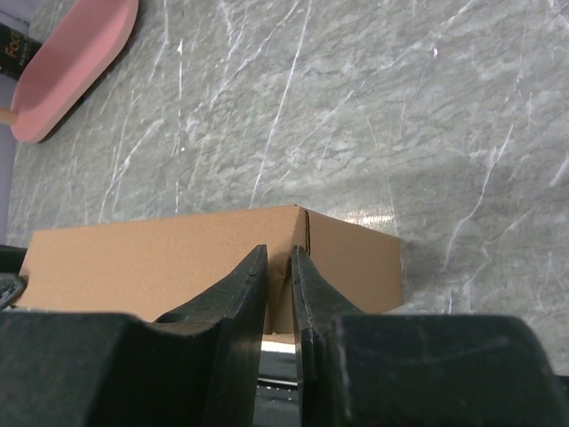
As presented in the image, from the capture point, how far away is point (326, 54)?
15.19 inches

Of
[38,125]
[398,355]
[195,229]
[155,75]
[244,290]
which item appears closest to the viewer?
[398,355]

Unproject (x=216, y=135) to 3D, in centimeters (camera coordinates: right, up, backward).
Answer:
(-9.7, 9.8, -45.3)

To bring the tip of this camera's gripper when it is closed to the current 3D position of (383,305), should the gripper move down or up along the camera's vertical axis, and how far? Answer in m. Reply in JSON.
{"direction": "down", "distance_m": 0.052}

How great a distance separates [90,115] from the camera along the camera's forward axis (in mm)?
615

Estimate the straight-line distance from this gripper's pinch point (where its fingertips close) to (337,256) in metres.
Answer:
0.057

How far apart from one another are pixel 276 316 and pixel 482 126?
258 mm

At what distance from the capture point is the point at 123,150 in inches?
21.68

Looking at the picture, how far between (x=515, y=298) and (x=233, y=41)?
43.2 centimetres

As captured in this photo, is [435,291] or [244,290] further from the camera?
[435,291]

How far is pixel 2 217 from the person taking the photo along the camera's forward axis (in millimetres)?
741

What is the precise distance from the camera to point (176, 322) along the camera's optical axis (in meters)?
0.072

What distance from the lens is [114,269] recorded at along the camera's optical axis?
0.701 feet

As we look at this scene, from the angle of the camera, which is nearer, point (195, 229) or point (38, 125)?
point (195, 229)

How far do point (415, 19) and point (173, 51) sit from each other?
13.94 inches

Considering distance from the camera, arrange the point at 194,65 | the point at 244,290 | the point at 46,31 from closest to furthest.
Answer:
1. the point at 244,290
2. the point at 194,65
3. the point at 46,31

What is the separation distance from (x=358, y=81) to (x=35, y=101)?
0.650 m

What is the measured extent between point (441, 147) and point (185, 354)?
0.313 m

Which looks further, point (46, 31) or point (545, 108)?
point (46, 31)

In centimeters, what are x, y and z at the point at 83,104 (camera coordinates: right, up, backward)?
(-38.1, 19.6, -63.3)

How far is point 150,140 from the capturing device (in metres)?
0.520

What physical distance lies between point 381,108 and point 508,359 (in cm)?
34.1

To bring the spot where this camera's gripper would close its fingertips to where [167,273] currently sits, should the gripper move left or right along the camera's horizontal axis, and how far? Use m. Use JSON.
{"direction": "left", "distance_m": 0.061}

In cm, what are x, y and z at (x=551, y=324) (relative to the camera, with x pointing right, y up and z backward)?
(19.2, -8.3, -25.5)

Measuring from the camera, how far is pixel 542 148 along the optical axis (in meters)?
0.273

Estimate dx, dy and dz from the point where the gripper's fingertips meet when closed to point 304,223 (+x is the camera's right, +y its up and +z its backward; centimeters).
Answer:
(1.2, 1.3, -1.7)

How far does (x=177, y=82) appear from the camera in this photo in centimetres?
50.7
